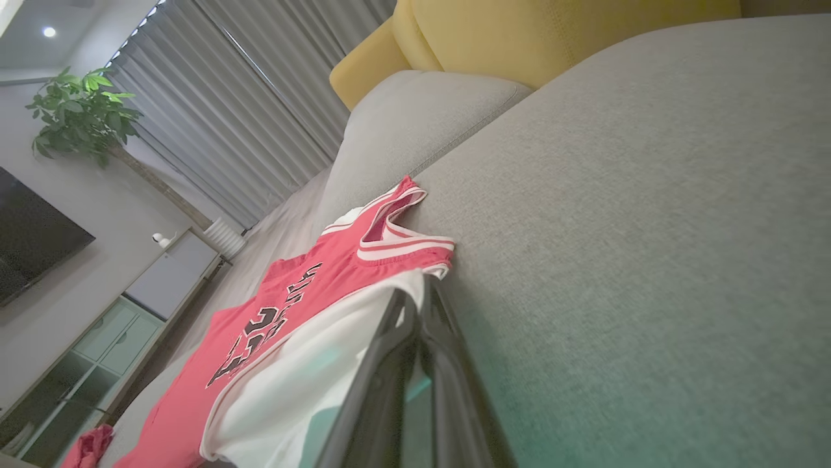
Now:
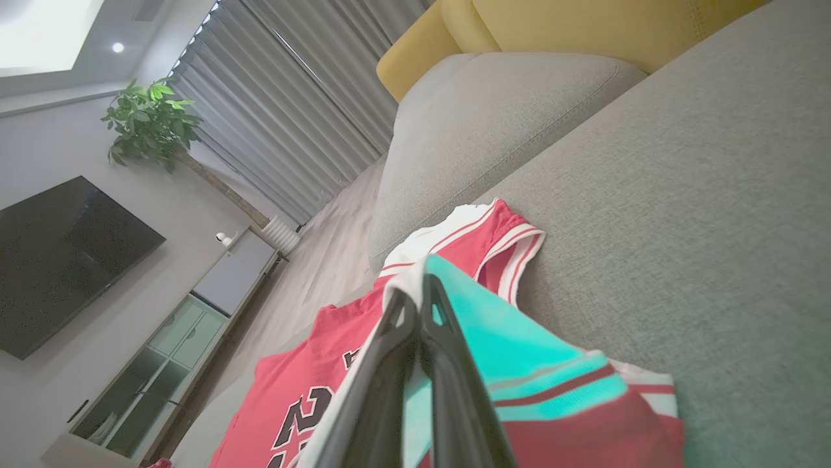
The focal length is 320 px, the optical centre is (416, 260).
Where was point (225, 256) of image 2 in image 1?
[162, 257]
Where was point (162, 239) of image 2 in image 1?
[91, 238]
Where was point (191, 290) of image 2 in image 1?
[123, 291]
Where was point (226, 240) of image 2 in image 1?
[163, 241]
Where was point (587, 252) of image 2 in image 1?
[454, 206]
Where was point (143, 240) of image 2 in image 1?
[68, 238]
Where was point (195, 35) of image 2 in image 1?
[138, 27]
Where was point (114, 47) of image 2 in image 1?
[45, 31]
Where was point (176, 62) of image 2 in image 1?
[116, 53]
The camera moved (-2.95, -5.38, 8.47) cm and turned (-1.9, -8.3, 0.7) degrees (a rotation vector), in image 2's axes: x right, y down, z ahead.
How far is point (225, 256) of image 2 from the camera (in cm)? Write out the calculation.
Match in image 1: (162, 257)
Lens distortion: small
Corrected for the turn = (162, 257) rotated by (1.9, 8.3, -0.7) degrees = (230, 250)
Parallax in y = 250 - 256 = -6 px, too small to triangulate
Depth by eye ~ 253.3 cm
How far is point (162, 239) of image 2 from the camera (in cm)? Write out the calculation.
Match in image 1: (91, 238)
Lens distortion: too large to triangulate
Depth by eye ~ 250.2 cm
